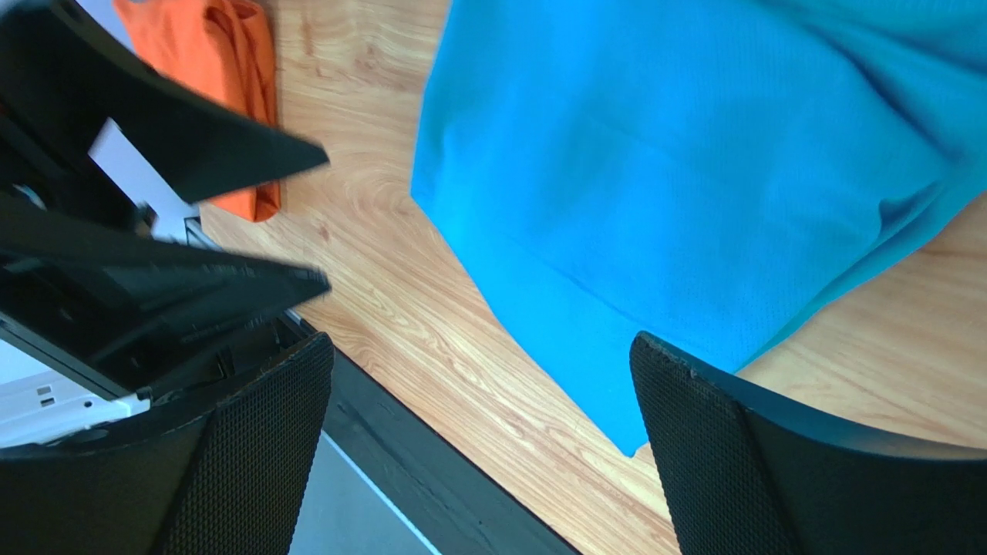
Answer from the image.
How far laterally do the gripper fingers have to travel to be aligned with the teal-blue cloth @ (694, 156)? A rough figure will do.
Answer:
From here, 9 cm to the right.
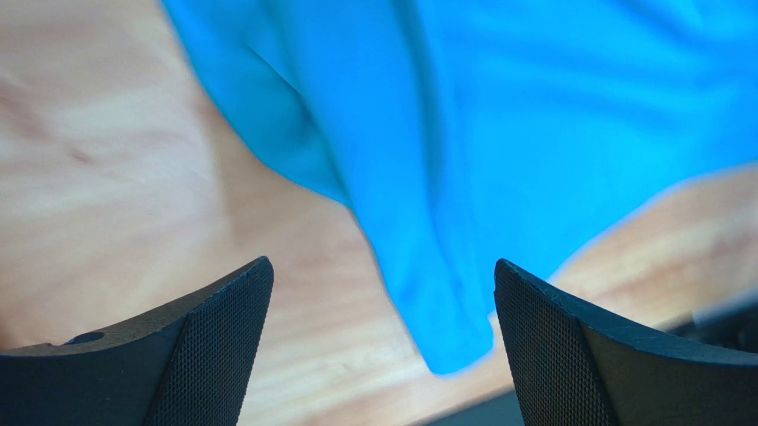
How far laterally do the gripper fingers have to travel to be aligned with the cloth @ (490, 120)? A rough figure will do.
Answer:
From here, 7 cm to the right.
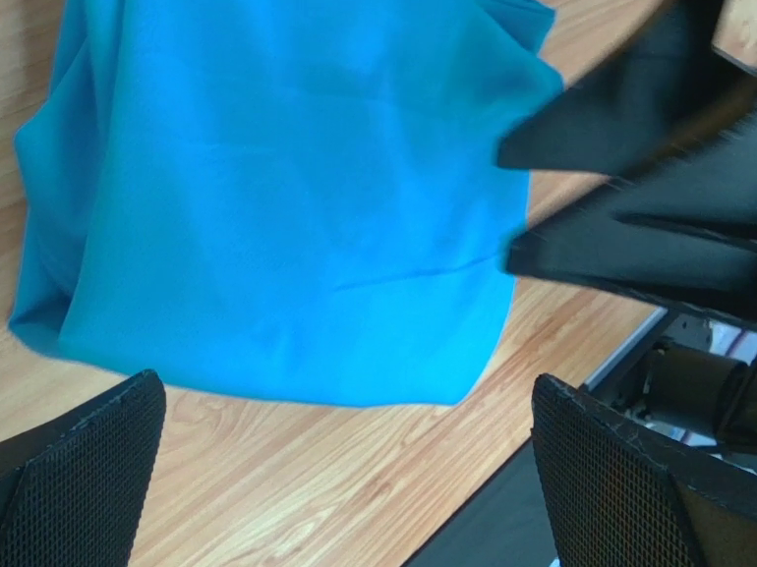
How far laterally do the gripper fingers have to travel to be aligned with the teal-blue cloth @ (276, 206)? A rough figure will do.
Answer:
From here, 3 cm to the left.
